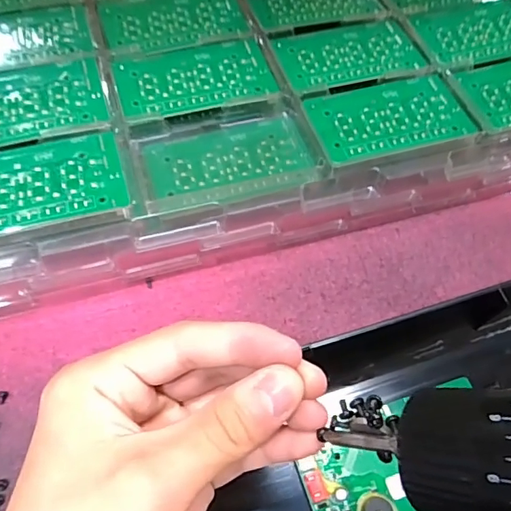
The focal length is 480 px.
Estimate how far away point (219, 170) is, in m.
0.309
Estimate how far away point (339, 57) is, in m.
0.355
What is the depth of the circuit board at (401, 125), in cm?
32.7
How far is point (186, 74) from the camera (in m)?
0.333
